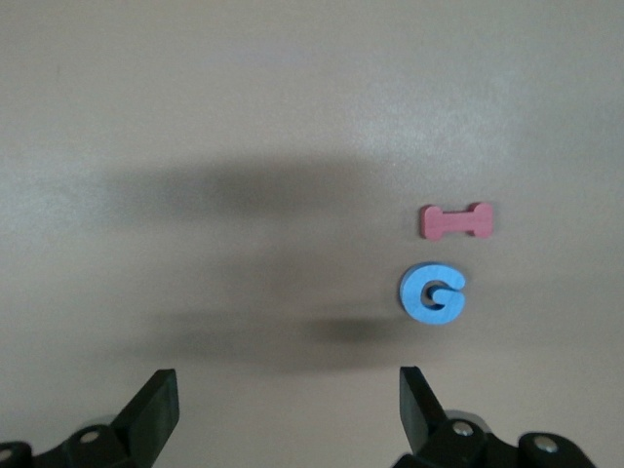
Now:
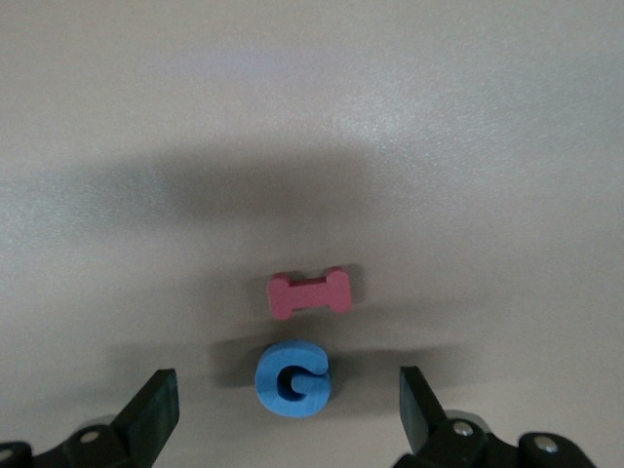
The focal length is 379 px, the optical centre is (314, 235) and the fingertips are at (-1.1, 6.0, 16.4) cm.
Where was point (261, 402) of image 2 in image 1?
[406, 310]
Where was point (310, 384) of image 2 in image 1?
[448, 297]
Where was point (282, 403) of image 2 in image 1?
[423, 311]
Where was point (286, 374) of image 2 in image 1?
[429, 287]
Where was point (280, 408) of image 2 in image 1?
[421, 315]
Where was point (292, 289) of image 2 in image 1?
[445, 215]
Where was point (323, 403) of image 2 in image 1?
[457, 312]
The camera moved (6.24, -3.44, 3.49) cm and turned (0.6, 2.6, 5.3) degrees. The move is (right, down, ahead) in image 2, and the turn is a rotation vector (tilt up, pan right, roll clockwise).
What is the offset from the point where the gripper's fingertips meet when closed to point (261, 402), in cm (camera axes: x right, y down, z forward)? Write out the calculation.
Same point in image 1: (406, 310)
Lens distortion: small
Without the rotation = (406, 310) rotated by (-0.6, -2.6, -5.3) degrees = (395, 305)
Disparity in x = 395 - 261 = 134 px
Pixels from centre = 395 - 314 = 81 px
Depth = (focal length × move right - pixels from centre × move ahead) / disparity = (379 × 6.24 - 81 × 3.49) / 134 = (2364.96 - 282.69) / 134 = 2082.27 / 134 = 15.5 cm
Right of the camera = (x - centre x) × depth / focal length = (261 - 314) × 15.5 / 379 = -2.2 cm
Down from the camera = (y - centre y) × depth / focal length = (402 - 235) × 15.5 / 379 = 6.8 cm
Offset = (right, down, depth) - fingertips = (-2.2, 6.8, 15.5) - (-1.1, 6.0, 16.4) = (-1.1, 0.8, -0.9) cm
Between the fingers? yes
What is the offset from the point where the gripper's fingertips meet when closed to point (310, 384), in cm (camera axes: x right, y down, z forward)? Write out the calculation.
Same point in image 1: (448, 297)
Lens distortion: small
Without the rotation = (448, 297) rotated by (-0.6, -2.6, -5.3) degrees = (434, 288)
Disparity in x = 434 - 310 = 124 px
Pixels from centre = 434 - 314 = 120 px
Depth = (focal length × move right - pixels from centre × move ahead) / disparity = (379 × 6.24 - 120 × 3.49) / 124 = (2364.96 - 418.8) / 124 = 1946.16 / 124 = 15.7 cm
Right of the camera = (x - centre x) × depth / focal length = (310 - 314) × 15.7 / 379 = -0.2 cm
Down from the camera = (y - centre y) × depth / focal length = (384 - 235) × 15.7 / 379 = 6.2 cm
Offset = (right, down, depth) - fingertips = (-0.2, 6.2, 15.7) - (-1.1, 6.0, 16.4) = (0.9, 0.2, -0.7) cm
Between the fingers? yes
